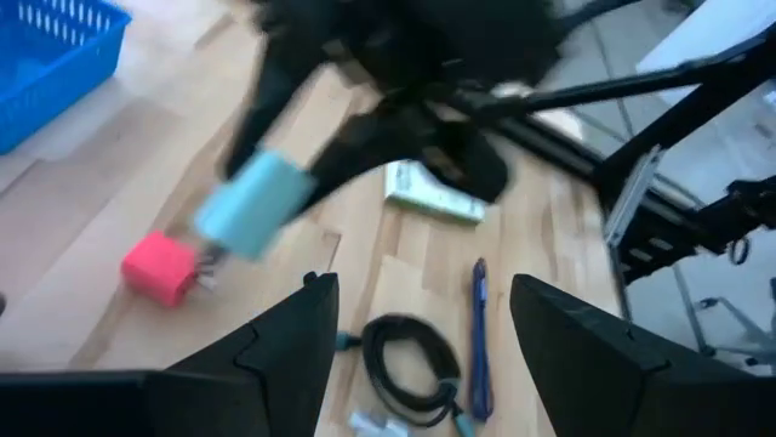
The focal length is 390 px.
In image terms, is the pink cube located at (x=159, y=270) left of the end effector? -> Yes.
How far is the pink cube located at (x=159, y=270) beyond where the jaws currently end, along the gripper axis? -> Approximately 0.128 meters.
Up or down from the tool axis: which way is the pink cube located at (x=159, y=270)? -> Down.
